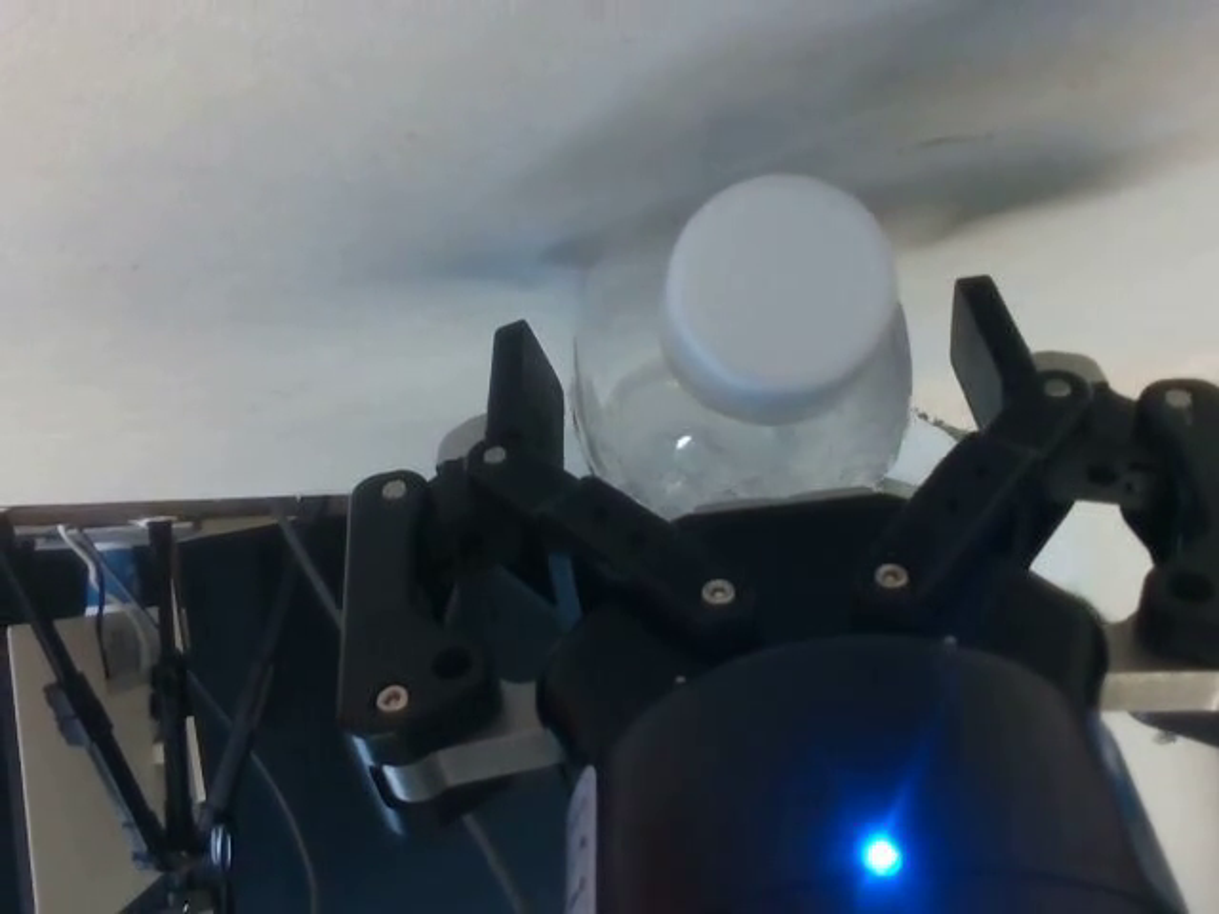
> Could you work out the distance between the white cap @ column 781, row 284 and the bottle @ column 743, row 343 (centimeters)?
1.0cm
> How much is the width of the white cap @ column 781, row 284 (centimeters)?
3.5cm
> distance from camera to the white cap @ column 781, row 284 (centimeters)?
15.9cm
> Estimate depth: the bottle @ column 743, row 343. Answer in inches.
6.2in
